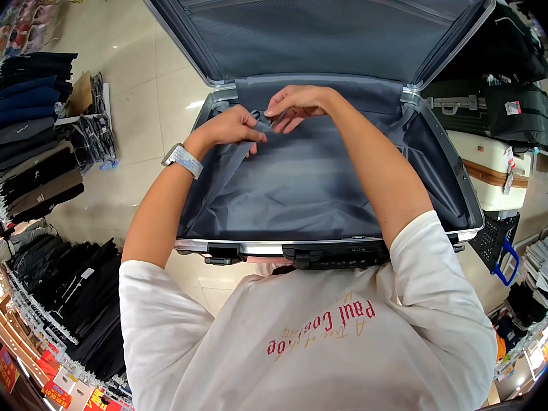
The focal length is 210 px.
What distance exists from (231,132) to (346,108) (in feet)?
0.631

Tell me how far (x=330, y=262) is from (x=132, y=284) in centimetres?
28.6

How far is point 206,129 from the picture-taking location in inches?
11.93

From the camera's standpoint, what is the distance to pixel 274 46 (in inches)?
14.78

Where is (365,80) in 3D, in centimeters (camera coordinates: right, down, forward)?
(24.7, -33.1, 45.4)

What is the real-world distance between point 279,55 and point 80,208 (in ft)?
7.778

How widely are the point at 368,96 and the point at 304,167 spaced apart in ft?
0.923

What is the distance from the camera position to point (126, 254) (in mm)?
241

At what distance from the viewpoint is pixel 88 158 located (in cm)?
97.9

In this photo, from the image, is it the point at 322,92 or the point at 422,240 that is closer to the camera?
the point at 422,240

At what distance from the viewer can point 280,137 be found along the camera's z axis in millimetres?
582

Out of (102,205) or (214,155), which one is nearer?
(214,155)

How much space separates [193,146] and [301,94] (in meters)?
0.203

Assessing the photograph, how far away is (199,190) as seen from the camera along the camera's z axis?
463 mm

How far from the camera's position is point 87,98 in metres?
0.825

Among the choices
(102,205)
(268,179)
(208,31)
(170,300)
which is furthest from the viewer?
(102,205)

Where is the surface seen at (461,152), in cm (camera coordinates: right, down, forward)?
(110.8, -30.2, 84.0)

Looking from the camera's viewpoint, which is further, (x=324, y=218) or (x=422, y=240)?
(x=324, y=218)

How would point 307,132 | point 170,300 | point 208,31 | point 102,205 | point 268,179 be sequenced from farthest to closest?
1. point 102,205
2. point 307,132
3. point 268,179
4. point 208,31
5. point 170,300

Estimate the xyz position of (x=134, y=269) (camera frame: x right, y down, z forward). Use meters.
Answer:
(-0.181, 0.086, 0.223)

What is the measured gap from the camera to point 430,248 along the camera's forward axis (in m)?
0.183

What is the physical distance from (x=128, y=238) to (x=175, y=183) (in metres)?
0.106

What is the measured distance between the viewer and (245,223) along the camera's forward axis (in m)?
0.465
